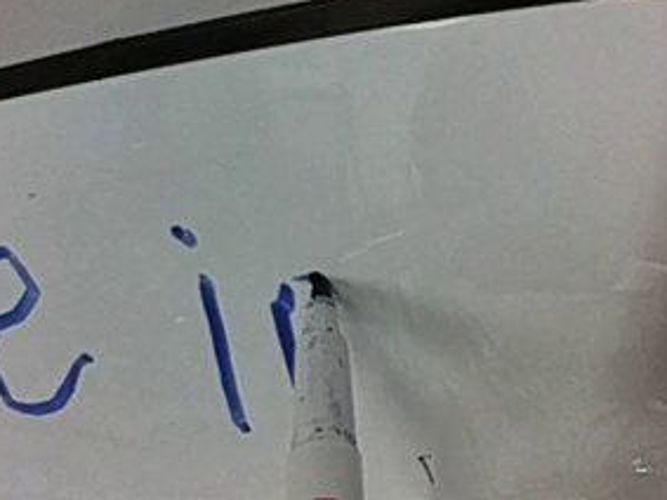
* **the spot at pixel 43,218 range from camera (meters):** 0.146
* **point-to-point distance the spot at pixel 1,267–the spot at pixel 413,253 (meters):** 0.084
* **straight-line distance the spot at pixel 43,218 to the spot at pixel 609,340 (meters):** 0.103
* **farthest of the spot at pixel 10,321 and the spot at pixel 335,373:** spot at pixel 10,321
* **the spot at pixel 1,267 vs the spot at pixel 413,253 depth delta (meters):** 0.027
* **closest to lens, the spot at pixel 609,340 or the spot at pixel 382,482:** spot at pixel 609,340
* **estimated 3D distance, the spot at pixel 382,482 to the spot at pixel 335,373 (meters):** 0.044
